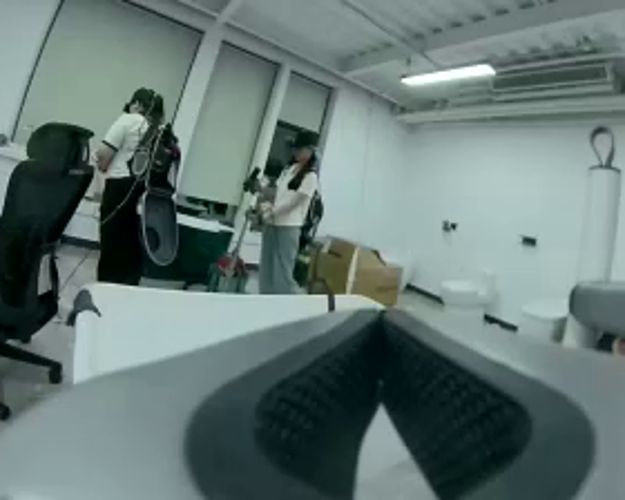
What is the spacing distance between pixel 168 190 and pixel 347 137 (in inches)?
114.54

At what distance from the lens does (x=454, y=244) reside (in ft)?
13.621

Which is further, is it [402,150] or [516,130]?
[402,150]

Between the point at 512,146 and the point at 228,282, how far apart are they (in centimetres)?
342.6

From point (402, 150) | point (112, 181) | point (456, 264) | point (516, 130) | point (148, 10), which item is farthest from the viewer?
point (402, 150)

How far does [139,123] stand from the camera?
198.5cm

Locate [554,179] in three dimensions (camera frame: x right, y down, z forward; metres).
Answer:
(2.628, -0.626, 3.055)

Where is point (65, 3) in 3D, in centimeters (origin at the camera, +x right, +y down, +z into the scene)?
(-263.3, -221.5, 245.9)

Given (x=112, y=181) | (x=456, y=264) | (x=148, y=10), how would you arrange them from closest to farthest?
(x=112, y=181) → (x=148, y=10) → (x=456, y=264)

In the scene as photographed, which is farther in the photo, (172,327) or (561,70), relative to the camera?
(561,70)

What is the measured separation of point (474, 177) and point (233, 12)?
346.9 centimetres

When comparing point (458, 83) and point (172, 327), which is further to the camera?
point (458, 83)

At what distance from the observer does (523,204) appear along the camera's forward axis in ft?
11.066

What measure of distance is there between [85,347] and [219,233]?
2443mm

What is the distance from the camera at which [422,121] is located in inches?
173.45

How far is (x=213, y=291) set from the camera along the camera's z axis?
272.5 cm

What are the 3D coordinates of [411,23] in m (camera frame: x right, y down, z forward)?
(0.908, -2.099, 2.563)

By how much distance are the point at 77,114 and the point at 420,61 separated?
367.9 cm

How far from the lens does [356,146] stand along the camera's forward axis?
4.502 meters

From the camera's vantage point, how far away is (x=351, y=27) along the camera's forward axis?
293.3 centimetres

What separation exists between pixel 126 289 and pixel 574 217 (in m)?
3.793

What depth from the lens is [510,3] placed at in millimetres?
1826

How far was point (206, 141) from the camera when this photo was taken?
3.649 meters
